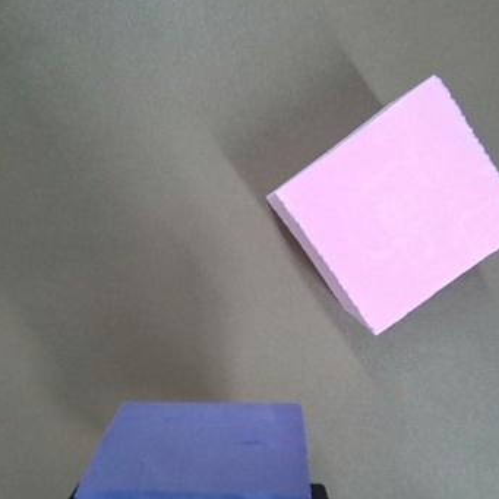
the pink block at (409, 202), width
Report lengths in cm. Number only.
6.5
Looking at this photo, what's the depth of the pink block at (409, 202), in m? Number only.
0.185
